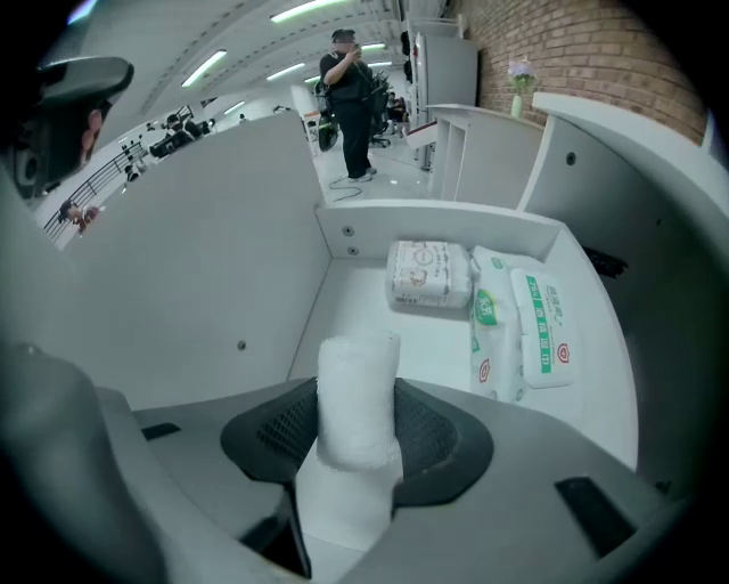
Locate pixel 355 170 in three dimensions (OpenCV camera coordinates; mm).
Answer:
(-53, -1361, 1673)

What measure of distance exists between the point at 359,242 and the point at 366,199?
147.5cm

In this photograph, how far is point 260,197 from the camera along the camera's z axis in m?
0.108

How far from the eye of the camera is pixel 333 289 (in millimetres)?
215

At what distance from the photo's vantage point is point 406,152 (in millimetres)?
2245

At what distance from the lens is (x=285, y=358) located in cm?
15.5

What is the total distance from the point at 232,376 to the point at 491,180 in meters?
0.900

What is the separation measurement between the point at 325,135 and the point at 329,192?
2109 millimetres

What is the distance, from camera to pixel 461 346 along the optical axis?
6.08 inches

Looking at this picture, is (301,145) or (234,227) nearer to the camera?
(234,227)

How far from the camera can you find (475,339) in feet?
0.435

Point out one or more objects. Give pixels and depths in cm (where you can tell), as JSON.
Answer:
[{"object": "small white roll", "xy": [359, 371]}, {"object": "drawer floor", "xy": [376, 309], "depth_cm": 19.2}, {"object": "small tissue pack", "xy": [429, 275], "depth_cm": 15.6}]

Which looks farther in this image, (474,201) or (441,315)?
(474,201)

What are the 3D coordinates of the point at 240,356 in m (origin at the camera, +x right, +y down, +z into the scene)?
(-0.084, 0.044, 0.103)

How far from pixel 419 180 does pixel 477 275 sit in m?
1.893

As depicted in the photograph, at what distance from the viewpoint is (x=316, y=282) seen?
0.206m

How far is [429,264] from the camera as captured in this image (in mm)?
162

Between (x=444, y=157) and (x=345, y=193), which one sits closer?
(x=444, y=157)
